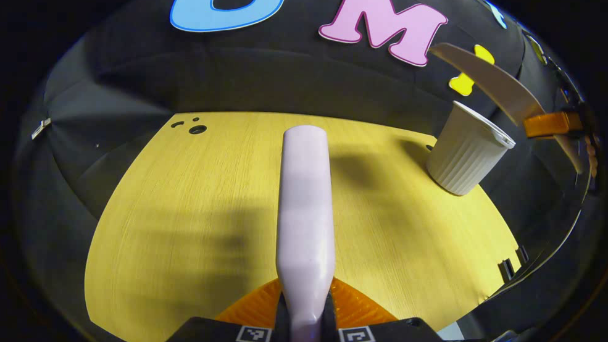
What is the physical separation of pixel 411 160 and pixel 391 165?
105mm

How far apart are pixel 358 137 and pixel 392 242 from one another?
0.39m

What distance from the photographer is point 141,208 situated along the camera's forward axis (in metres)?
0.27

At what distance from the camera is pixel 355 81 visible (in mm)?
558

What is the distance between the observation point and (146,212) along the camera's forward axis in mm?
265

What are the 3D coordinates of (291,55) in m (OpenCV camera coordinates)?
(-0.034, -0.380, 0.480)

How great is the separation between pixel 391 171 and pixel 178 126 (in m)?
0.64

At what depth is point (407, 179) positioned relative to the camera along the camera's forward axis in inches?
17.85

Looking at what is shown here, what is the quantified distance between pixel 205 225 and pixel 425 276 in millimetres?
382

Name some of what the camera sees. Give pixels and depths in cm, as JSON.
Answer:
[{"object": "broom", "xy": [305, 204], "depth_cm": 11.3}, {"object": "bin", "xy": [466, 155], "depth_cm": 36.1}]

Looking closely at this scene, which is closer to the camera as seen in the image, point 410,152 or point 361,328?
point 361,328

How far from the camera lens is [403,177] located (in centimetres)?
45.8

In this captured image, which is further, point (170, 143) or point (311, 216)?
point (170, 143)

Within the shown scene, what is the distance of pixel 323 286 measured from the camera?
0.09 metres

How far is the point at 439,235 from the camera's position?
0.32 metres

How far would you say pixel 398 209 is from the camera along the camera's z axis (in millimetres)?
365

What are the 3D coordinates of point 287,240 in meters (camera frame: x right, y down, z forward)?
(-0.009, 0.043, 0.101)

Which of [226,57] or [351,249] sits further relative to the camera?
[226,57]
